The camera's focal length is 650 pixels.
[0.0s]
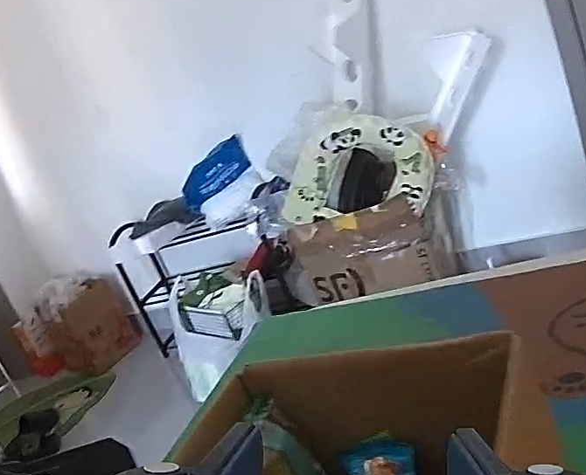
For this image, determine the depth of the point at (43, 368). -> 8.5 feet
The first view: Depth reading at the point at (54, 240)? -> 8.5 feet
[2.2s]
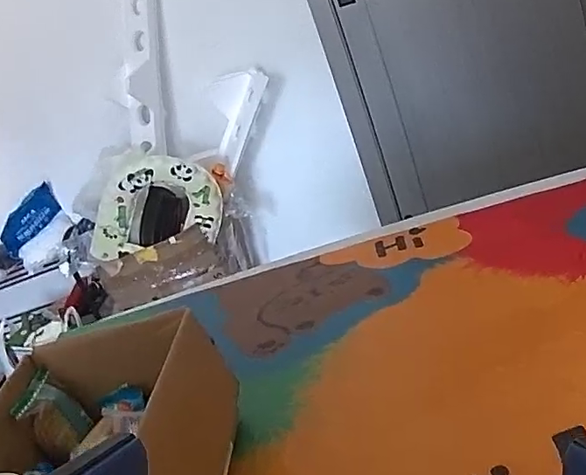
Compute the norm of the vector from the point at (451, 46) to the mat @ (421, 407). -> 5.6 feet
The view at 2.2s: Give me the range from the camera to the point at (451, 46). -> 6.3 feet
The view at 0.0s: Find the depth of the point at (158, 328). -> 7.8 feet
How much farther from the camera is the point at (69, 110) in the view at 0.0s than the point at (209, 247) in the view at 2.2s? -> 1.4 feet
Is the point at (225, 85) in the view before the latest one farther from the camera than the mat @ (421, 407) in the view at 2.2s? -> yes
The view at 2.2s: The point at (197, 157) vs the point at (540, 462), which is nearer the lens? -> the point at (540, 462)
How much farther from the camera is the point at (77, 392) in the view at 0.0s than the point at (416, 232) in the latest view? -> 5.6 feet
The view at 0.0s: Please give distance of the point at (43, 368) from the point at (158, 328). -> 2.1 feet
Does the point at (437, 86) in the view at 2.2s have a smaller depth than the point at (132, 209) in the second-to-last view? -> yes
